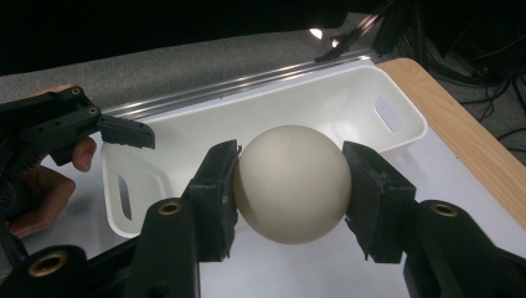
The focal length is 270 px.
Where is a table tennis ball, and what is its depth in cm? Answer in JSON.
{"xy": [293, 171], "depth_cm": 8.3}
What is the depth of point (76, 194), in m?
0.299
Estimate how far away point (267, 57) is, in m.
1.413
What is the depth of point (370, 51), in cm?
141.2
